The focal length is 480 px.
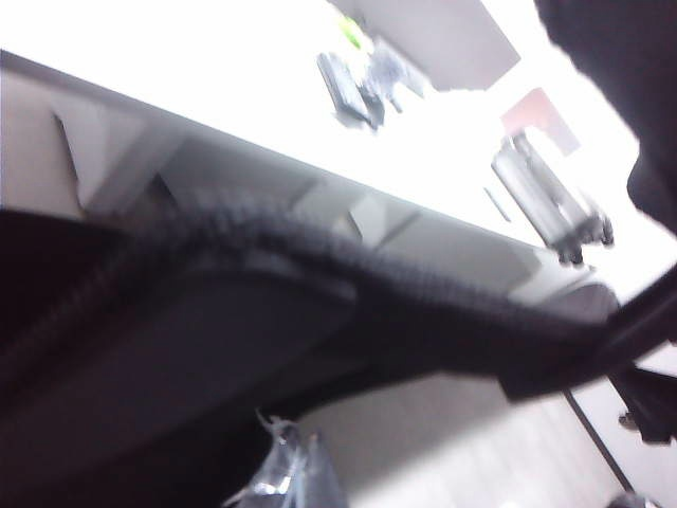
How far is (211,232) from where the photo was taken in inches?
3.45

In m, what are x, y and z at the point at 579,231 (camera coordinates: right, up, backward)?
(0.663, 0.069, -1.382)

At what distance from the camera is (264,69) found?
2.710 feet

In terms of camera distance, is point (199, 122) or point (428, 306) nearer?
point (428, 306)

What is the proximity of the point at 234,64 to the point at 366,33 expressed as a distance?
30.40 inches

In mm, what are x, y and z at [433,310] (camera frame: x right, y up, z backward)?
(22, -14, -125)

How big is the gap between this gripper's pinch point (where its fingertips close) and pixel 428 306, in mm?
48

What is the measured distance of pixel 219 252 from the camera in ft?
0.29

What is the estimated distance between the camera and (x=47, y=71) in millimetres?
436

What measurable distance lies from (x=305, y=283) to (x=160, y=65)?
1.895 ft

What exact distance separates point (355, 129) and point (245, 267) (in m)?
0.95

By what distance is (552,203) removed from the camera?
4.611 ft

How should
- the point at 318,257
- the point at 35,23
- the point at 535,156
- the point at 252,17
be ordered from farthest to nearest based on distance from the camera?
the point at 535,156
the point at 252,17
the point at 35,23
the point at 318,257

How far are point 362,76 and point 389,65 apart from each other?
146 mm

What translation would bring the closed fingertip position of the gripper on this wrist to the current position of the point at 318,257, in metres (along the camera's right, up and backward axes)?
(0.004, 0.037, -0.001)

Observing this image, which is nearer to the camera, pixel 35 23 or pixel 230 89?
pixel 35 23

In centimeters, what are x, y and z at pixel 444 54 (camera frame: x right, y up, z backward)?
(27.7, 57.2, -137.4)

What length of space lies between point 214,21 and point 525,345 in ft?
2.59

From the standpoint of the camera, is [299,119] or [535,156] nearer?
[299,119]

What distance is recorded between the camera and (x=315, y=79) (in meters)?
1.00

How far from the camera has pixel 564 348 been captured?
183 millimetres

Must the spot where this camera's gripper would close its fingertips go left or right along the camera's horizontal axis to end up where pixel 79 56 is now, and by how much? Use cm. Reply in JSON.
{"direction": "left", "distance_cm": 25.3}

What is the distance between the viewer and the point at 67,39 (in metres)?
0.47

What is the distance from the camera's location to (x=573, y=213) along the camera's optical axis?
4.505 ft

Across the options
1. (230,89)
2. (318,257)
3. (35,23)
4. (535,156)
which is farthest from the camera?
(535,156)

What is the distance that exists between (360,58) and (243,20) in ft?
1.55
